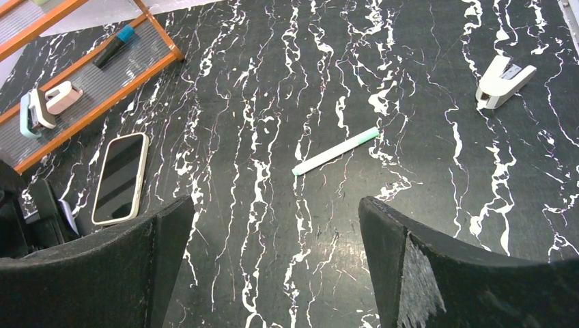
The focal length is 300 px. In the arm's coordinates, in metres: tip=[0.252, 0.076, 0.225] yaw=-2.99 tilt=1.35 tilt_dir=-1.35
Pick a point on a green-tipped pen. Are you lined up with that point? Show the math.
Green-tipped pen: at (334, 152)
Where the gripper would land, going straight down: (337, 263)
Offset right in the picture ≈ 0.010 m
Offset up in the picture ≈ 0.137 m
Picture right, in the arm's axes = (cos(yaw), sin(yaw)) = (cos(-2.99), sin(-2.99)) = (-0.989, -0.151)
Picture up, in the arm's axes = (-sin(yaw), cos(yaw)) = (0.151, -0.989)
Move = offset right × picture right + offset up × picture up = 0.010 × (-0.989, -0.151) + 0.137 × (0.151, -0.989) = (0.011, -0.137) m
New position = tip + move = (0.252, 0.076) + (0.011, -0.137) = (0.263, -0.061) m
Length of the move = √(0.011² + (-0.137)²) = 0.137 m
Lined up (within 0.02 m)? 0.137 ≥ 0.02, so no
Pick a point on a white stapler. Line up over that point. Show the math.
White stapler: at (504, 82)
Where the gripper would land, going straight down: (337, 263)
Offset right in the picture ≈ 0.216 m
Offset up in the picture ≈ 0.185 m
Picture right, in the arm's axes = (cos(yaw), sin(yaw)) = (cos(-2.99), sin(-2.99)) = (-0.989, -0.151)
Picture up, in the arm's axes = (-sin(yaw), cos(yaw)) = (0.151, -0.989)
Move = offset right × picture right + offset up × picture up = 0.216 × (-0.989, -0.151) + 0.185 × (0.151, -0.989) = (-0.186, -0.216) m
New position = tip + move = (0.252, 0.076) + (-0.186, -0.216) = (0.066, -0.140) m
Length of the move = √((-0.186)² + (-0.216)²) = 0.285 m
Already lined up (within 0.02 m)? 0.285 ≥ 0.02, so no
